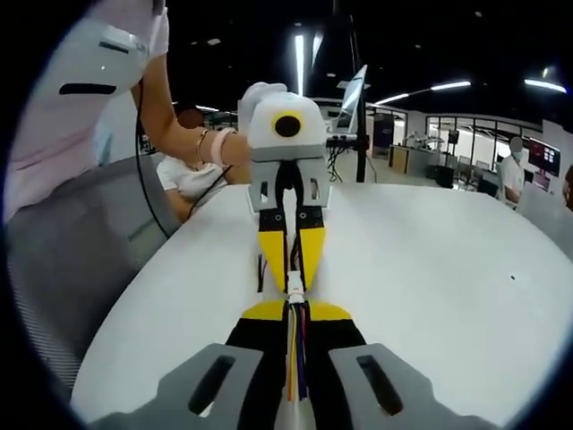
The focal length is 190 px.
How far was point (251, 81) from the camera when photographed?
12.656ft

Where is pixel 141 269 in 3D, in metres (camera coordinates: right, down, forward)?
(-0.240, 0.080, 0.223)

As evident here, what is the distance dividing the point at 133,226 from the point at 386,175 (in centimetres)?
426.0

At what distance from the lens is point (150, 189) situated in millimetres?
285

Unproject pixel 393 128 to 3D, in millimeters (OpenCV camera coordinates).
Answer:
(2973, -2648, 4522)

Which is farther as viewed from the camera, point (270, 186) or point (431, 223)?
point (431, 223)

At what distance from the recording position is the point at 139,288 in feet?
0.579

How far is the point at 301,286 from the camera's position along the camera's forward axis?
135mm

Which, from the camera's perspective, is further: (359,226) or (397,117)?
(397,117)

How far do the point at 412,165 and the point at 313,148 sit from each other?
15.009ft

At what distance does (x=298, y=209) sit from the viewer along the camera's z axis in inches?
6.60

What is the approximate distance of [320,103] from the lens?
16.353ft

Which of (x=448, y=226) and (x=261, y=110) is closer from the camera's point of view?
(x=261, y=110)

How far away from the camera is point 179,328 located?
5.44 inches

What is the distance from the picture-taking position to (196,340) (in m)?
0.130

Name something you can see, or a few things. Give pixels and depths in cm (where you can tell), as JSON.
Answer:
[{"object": "chair", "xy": [81, 242]}, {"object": "white connector", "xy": [294, 287], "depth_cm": 13.4}, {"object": "monitor", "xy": [354, 95]}]

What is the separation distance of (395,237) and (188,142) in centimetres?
39.1

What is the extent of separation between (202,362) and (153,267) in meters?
0.246
